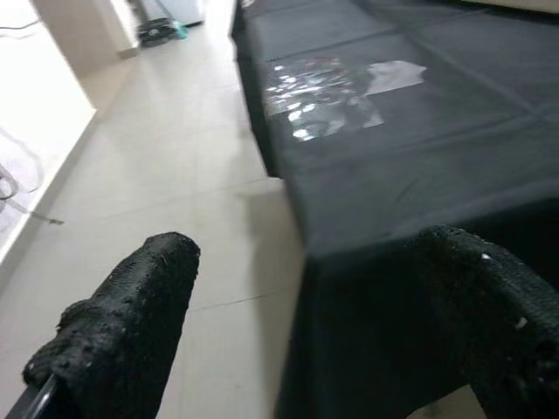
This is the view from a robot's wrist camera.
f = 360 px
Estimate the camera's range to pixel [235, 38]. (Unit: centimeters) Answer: 90.7 cm
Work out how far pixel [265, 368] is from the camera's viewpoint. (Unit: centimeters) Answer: 84.3 cm
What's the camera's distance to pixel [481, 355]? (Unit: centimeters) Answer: 7.1 cm
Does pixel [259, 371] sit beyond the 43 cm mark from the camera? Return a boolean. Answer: true
